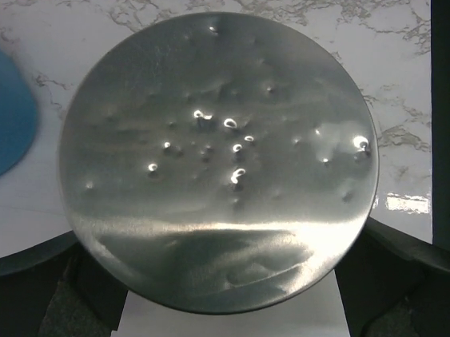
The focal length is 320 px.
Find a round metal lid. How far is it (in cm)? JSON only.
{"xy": [219, 154], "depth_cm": 7.9}
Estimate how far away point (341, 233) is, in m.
0.07
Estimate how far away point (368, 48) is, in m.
0.20
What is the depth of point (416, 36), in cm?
20.3
